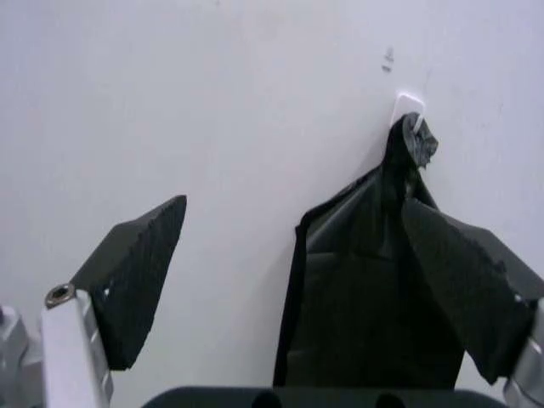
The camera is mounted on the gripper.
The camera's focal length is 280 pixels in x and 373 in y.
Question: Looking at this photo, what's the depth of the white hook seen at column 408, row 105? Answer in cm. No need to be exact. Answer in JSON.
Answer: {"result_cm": 45}

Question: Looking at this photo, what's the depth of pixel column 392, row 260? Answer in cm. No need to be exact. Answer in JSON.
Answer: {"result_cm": 47}

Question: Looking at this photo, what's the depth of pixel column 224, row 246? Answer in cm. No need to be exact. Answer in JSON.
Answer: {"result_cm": 45}

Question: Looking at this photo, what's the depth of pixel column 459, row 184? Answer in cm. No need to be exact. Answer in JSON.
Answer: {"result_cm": 48}

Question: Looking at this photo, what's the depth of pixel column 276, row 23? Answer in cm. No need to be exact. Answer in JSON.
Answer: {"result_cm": 42}

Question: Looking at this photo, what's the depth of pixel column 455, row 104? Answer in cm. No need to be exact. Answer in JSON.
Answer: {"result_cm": 46}

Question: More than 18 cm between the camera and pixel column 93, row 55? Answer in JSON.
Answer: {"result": true}

